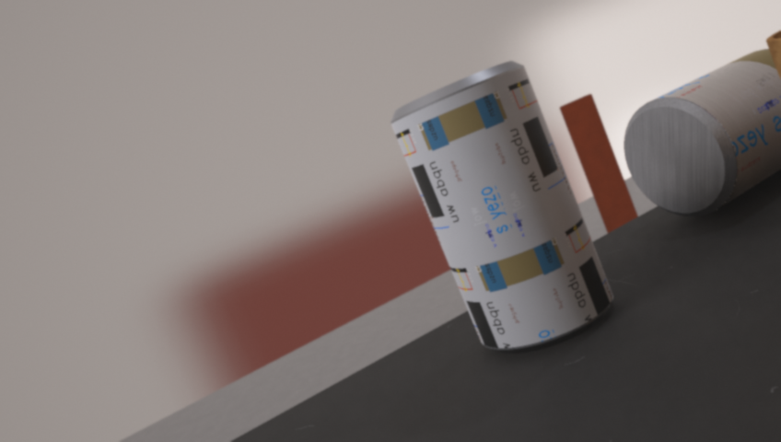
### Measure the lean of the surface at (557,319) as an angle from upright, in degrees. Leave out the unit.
0

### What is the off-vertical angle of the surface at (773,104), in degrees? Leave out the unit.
14

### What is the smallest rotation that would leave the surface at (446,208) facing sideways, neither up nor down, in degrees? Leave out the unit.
0

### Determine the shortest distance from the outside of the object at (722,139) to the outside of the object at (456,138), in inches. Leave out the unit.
4.0

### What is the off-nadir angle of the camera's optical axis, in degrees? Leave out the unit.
84

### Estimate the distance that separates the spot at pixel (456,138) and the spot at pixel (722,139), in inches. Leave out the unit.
6.7

